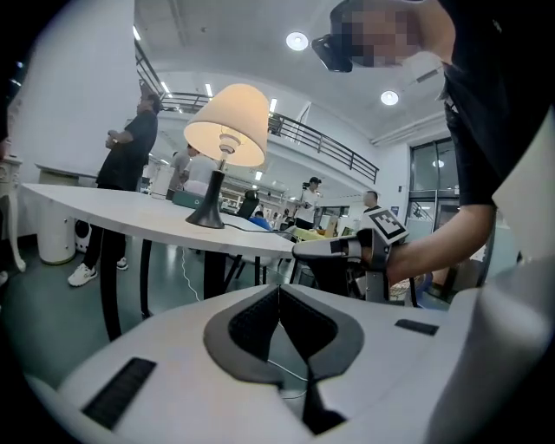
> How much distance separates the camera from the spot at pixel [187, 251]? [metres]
1.640
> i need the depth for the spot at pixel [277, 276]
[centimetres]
183.5
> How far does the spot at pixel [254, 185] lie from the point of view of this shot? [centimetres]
366.4
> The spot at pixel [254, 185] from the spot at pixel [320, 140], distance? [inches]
95.9
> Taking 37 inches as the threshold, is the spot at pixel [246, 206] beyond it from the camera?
Yes
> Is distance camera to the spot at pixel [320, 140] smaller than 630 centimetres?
Yes
